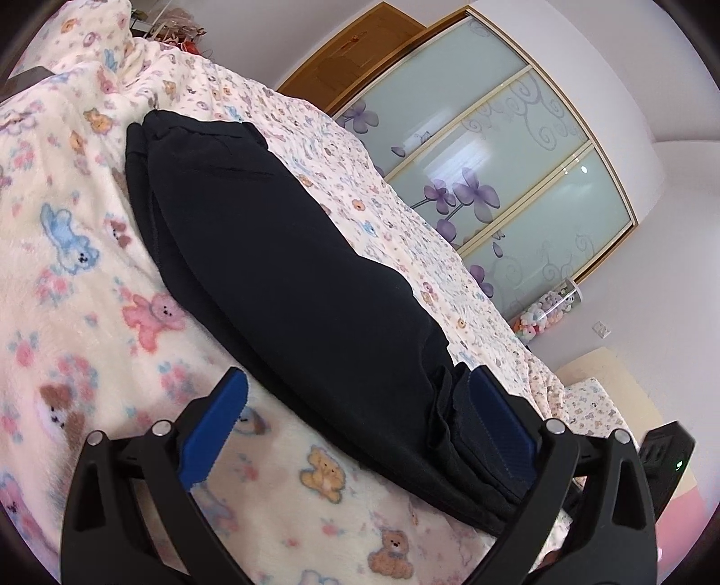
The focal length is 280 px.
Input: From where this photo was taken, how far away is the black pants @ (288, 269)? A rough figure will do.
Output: 20cm
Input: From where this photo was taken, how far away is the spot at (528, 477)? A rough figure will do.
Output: 6cm
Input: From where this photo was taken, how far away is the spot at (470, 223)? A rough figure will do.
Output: 204cm
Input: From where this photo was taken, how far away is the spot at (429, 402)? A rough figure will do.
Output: 24cm
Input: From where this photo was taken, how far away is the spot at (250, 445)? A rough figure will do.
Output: 11cm
